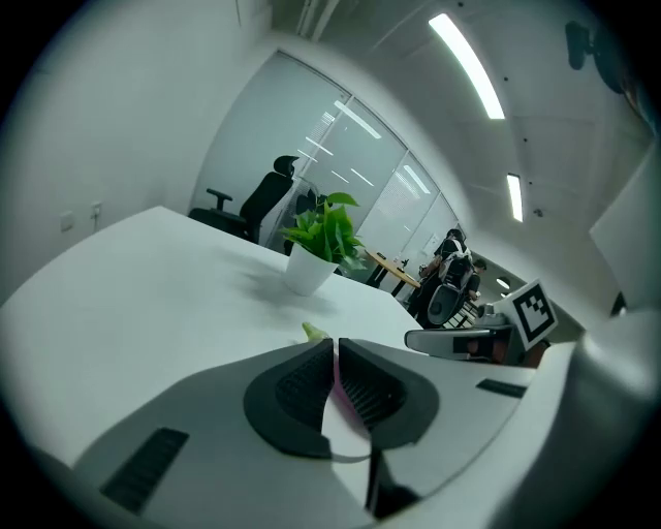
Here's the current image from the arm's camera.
[request] Is point column 314, row 238 located more distant from the camera compared to point column 436, row 184?
[reply] No.
[request] Check which of point column 264, row 304 and point column 292, row 212 is farther from the camera.
[reply] point column 292, row 212
[request] Distance from camera: which is greater, point column 458, row 151 or point column 452, row 358?
[reply] point column 458, row 151
[request] Find the depth of point column 193, row 277. Answer in mm. No need to be exact. Leave out the unit.
[reply] 199
